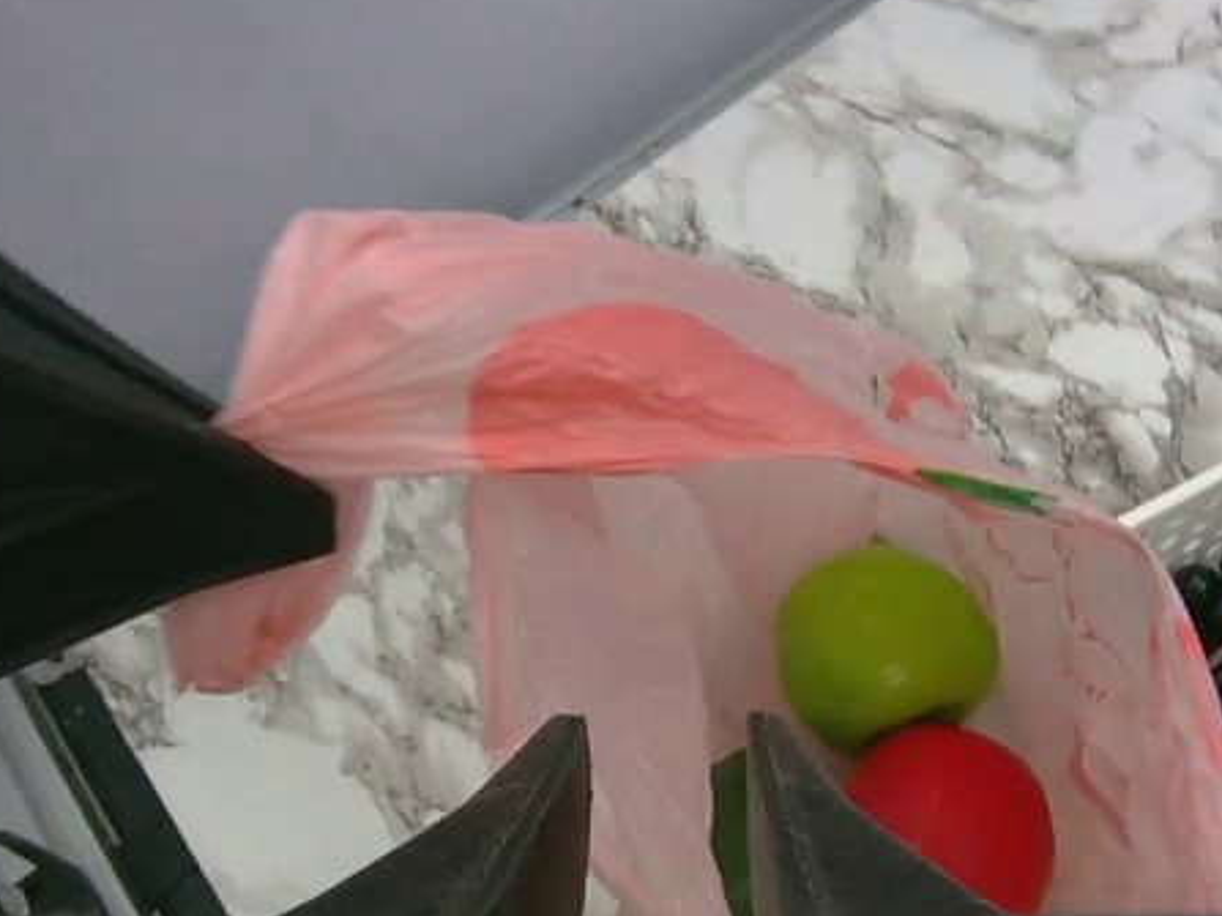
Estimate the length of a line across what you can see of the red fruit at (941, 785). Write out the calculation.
Physical size ≈ 6.8 cm
Endpoints: (880, 740), (1054, 868)
Size in pixels = √((1054 − 880)² + (868 − 740)²) = 216 px
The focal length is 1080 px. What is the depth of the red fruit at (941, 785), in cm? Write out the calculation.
Depth = focal length × physical size / size in pixels = 1080 × 6.8 / 216 = 34.0 cm
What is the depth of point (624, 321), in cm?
18.0
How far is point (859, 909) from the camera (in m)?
0.080
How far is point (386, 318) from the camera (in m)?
0.173
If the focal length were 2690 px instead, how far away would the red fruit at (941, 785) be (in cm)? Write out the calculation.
Depth = focal length × physical size / size in pixels = 2690 × 6.8 / 216 = 84.7 cm
